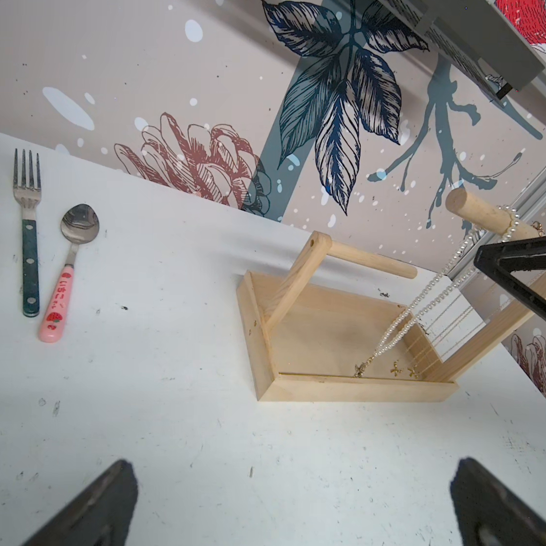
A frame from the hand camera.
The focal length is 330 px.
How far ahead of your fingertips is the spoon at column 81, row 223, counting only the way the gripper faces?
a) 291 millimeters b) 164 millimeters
a) 291 millimeters
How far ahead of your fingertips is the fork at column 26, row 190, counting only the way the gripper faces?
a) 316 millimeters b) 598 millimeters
a) 316 millimeters
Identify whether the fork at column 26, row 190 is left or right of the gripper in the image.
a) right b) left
b) left
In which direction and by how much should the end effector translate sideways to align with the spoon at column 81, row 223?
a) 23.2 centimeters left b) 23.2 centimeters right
a) 23.2 centimeters left
